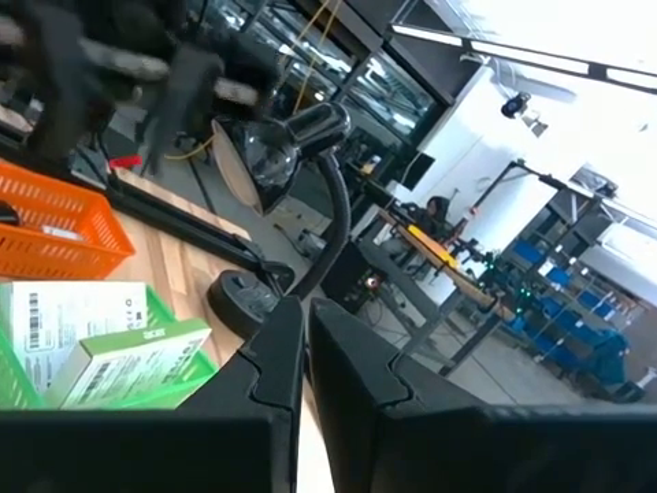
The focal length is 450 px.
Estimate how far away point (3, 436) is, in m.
0.035
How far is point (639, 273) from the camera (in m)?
3.859
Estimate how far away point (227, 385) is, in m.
0.064
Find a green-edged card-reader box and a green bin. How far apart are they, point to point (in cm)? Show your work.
Green-edged card-reader box: at (119, 363), depth ≈ 27.6 cm
Green bin: at (7, 389), depth ≈ 26.3 cm
Offset in the image plane ≈ 6.4 cm
Depth offset = 27.6 - 26.3 = 1.3 cm
Straight-line distance = √(offset in the image plane² + depth offset²) = √(6.4² + 1.3²) = 6.5 cm
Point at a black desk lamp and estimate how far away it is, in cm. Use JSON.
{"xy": [263, 149], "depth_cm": 51.1}
